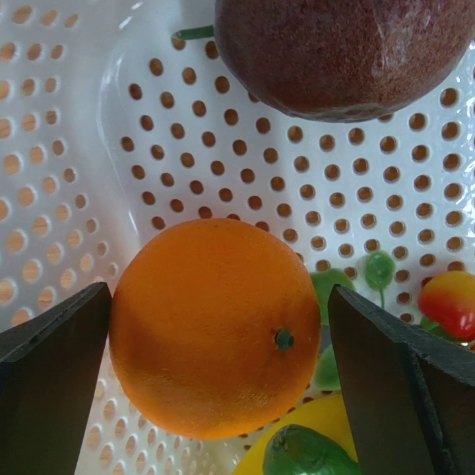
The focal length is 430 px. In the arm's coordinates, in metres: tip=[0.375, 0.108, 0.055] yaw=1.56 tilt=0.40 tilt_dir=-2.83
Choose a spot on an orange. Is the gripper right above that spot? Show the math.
Orange: at (214, 335)
Where the gripper would land: (220, 296)
Offset right in the picture ≈ 0.002 m
Offset up in the picture ≈ 0.005 m, after correcting for the viewing angle (in raw pixels, the point is below the landing spot)
Picture right, in the arm's axes = (cos(yaw), sin(yaw)) = (cos(1.56), sin(1.56)) = (0.011, 1.000)
Picture up, in the arm's axes = (-sin(yaw), cos(yaw)) = (-1.000, 0.011)
Move = offset right * picture right + offset up * picture up = 0.002 * (0.011, 1.000) + 0.005 * (-1.000, 0.011) = (-0.005, 0.002) m
Goal = tip + move = (0.375, 0.108) + (-0.005, 0.002) = (0.370, 0.110) m
Distance to move = sqrt((-0.005)^2 + 0.002^2) = 0.005 m
Lined up (within 0.02 m)? 0.005 < 0.02, so yes
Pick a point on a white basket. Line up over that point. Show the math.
White basket: at (27, 132)
Where the gripper would land: (220, 296)
Offset right in the picture ≈ -0.065 m
Offset up in the picture ≈ 0.052 m
Picture right, in the arm's axes = (cos(yaw), sin(yaw)) = (cos(1.56), sin(1.56)) = (0.011, 1.000)
Picture up, in the arm's axes = (-sin(yaw), cos(yaw)) = (-1.000, 0.011)
Move = offset right * picture right + offset up * picture up = -0.065 * (0.011, 1.000) + 0.052 * (-1.000, 0.011) = (-0.053, -0.064) m
Goal = tip + move = (0.375, 0.108) + (-0.053, -0.064) = (0.322, 0.044) m
Distance to move = sqrt((-0.053)^2 + (-0.064)^2) = 0.083 m
Lined up already (within 0.02 m)? 0.083 >= 0.02, so no
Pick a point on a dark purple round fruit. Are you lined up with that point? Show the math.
Dark purple round fruit: at (338, 60)
Where the gripper would land: (220, 296)
Offset right in the picture ≈ 0.028 m
Offset up in the picture ≈ 0.078 m
Picture right, in the arm's axes = (cos(yaw), sin(yaw)) = (cos(1.56), sin(1.56)) = (0.011, 1.000)
Picture up, in the arm's axes = (-sin(yaw), cos(yaw)) = (-1.000, 0.011)
Move = offset right * picture right + offset up * picture up = 0.028 * (0.011, 1.000) + 0.078 * (-1.000, 0.011) = (-0.078, 0.029) m
Goal = tip + move = (0.375, 0.108) + (-0.078, 0.029) = (0.297, 0.137) m
Distance to move = sqrt((-0.078)^2 + 0.029^2) = 0.083 m
Lined up (within 0.02 m)? 0.083 >= 0.02, so no
